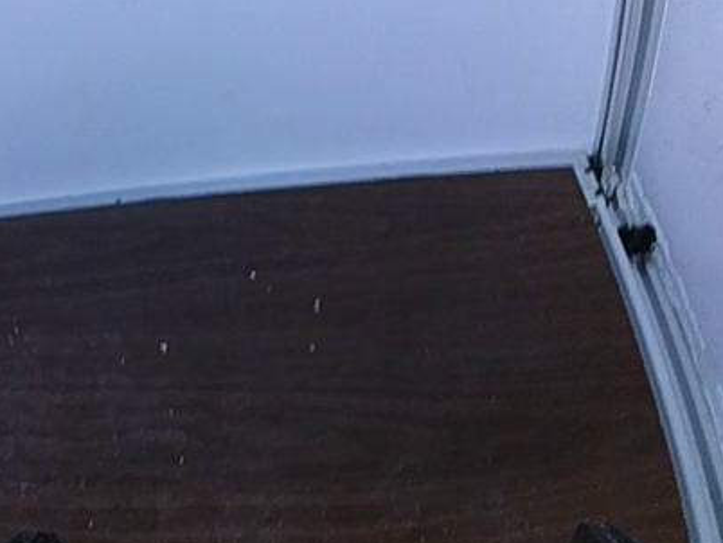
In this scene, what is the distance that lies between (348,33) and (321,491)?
0.33 m

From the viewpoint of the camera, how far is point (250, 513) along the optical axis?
33.1cm

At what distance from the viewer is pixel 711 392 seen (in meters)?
0.38

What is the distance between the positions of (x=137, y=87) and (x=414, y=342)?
307 mm

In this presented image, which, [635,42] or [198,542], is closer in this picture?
[198,542]

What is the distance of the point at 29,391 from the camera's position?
395 mm

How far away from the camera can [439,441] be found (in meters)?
0.35

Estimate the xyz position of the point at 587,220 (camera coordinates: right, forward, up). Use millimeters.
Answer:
(179, 461, 39)

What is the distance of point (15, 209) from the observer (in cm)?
53.9

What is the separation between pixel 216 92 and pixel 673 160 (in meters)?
0.38

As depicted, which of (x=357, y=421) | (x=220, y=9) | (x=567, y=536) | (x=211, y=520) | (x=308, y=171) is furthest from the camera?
(x=308, y=171)

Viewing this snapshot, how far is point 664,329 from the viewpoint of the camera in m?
0.43

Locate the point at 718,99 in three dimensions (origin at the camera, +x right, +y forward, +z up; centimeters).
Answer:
(24.3, 35.3, 11.2)

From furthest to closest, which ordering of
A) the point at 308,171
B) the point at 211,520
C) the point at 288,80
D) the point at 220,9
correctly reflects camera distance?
1. the point at 308,171
2. the point at 288,80
3. the point at 220,9
4. the point at 211,520

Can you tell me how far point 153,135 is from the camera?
509 millimetres

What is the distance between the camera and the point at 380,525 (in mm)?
322

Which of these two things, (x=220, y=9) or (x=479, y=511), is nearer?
(x=479, y=511)

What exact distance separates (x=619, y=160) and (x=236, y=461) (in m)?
0.41

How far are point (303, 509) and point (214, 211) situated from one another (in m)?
0.27

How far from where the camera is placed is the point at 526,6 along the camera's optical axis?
0.43m

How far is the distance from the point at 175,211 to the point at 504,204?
10.93 inches

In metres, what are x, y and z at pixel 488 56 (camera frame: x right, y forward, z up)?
(0.104, 0.464, 0.171)

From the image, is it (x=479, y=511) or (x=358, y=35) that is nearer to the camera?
(x=479, y=511)
